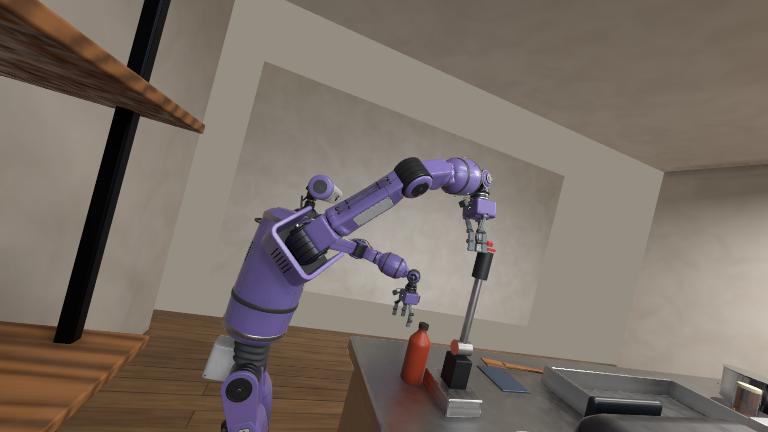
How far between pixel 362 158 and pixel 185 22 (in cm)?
305.6

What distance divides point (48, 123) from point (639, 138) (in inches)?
207.34

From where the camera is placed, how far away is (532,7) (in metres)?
2.053

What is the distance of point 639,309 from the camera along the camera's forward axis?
4.182m

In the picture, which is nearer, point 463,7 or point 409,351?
point 409,351

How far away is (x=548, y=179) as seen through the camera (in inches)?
232.09

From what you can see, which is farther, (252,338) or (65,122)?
(65,122)

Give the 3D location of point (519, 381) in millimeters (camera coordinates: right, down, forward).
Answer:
(626, 765, 1261)

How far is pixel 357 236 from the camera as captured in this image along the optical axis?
188.29 inches

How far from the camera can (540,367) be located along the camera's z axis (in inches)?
58.52

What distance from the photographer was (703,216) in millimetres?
3769

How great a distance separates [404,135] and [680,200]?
14.073ft

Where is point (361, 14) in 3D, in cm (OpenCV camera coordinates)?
(-21.2, -190.3, 257.7)

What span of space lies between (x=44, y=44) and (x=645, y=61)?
11.215 ft

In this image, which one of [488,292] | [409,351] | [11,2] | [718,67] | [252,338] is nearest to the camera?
[11,2]

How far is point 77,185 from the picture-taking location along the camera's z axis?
1310 mm

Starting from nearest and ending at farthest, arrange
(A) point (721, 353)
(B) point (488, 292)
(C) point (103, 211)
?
(C) point (103, 211) < (A) point (721, 353) < (B) point (488, 292)

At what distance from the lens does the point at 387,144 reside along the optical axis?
4.832 meters

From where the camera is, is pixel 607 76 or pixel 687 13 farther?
pixel 607 76

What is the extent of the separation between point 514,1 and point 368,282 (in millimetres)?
4185

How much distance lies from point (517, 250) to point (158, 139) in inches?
236.09

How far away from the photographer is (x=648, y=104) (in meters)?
2.814

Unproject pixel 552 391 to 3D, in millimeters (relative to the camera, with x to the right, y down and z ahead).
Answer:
(763, 795, 1237)
